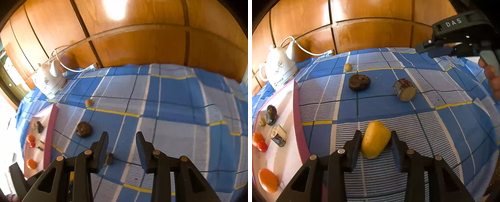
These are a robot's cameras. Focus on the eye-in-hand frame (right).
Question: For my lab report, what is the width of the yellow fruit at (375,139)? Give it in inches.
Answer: 1.1 in or so.

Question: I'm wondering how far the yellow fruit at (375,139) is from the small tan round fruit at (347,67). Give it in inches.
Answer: Straight line: 8.3 in.

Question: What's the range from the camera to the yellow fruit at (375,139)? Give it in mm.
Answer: The yellow fruit at (375,139) sits about 98 mm away.

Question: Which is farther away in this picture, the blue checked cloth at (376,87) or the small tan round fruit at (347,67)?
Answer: The small tan round fruit, by depth.

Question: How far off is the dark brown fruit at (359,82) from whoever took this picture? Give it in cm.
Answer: Close to 17.5 cm.

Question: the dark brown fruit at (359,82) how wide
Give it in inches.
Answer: Around 1.7 in across.

